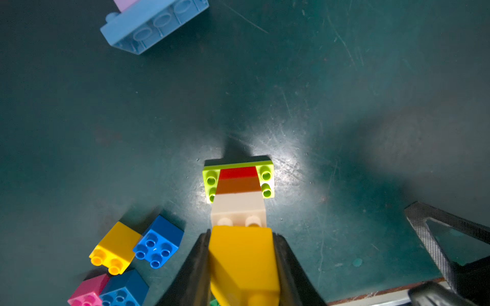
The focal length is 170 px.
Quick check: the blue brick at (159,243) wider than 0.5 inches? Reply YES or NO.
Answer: YES
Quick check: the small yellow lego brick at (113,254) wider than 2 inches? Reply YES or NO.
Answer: NO
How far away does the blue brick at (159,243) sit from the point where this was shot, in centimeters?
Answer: Approximately 15.9 centimeters
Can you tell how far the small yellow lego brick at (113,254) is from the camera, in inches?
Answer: Approximately 5.9 inches
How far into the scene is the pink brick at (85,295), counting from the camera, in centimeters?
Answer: Approximately 17.3 centimeters
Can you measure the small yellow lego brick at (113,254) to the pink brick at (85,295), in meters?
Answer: Approximately 0.072 meters
